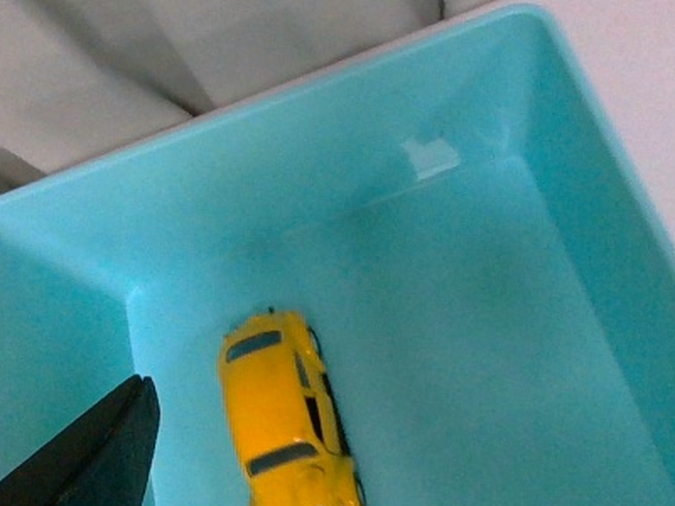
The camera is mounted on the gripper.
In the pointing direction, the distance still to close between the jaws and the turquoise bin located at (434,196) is 22.9 cm.
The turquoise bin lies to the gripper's right.
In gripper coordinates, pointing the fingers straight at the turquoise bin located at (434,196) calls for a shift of 3.1 cm to the right and 8.2 cm down.
